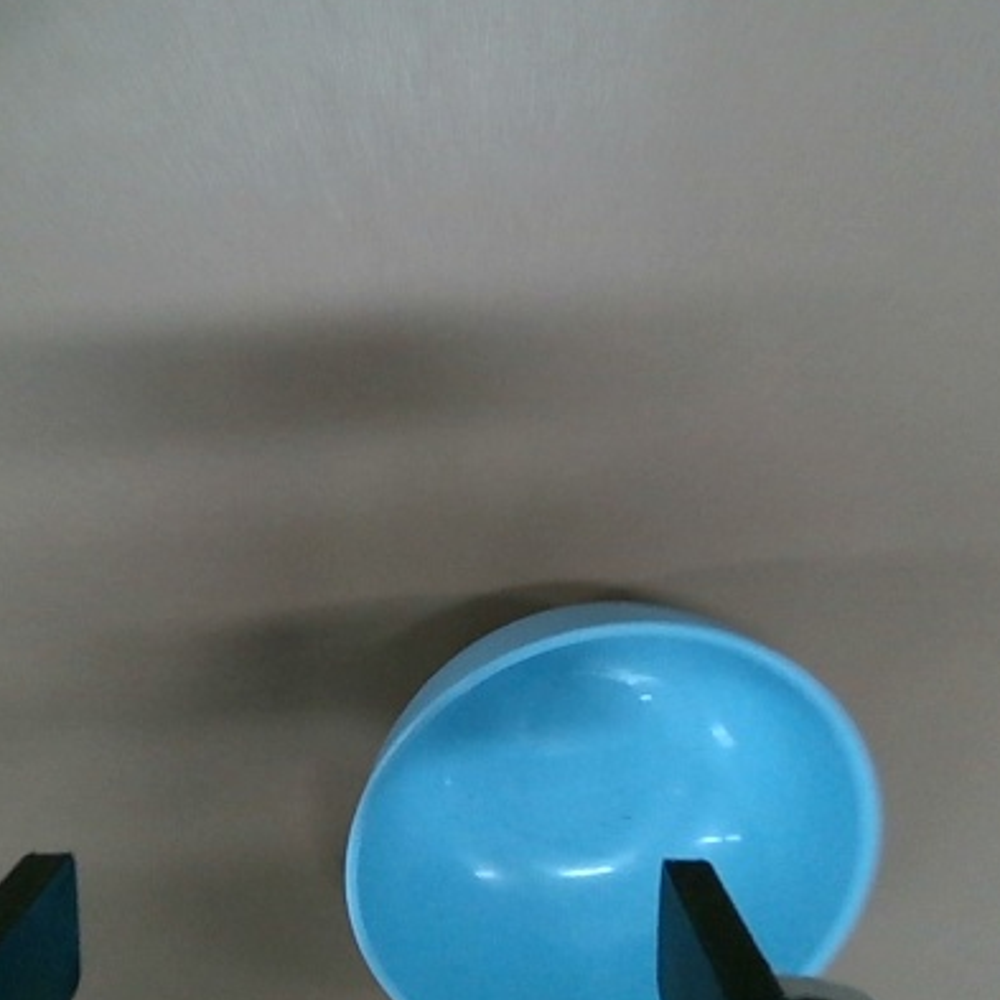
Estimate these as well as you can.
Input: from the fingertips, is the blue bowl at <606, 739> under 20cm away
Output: Yes
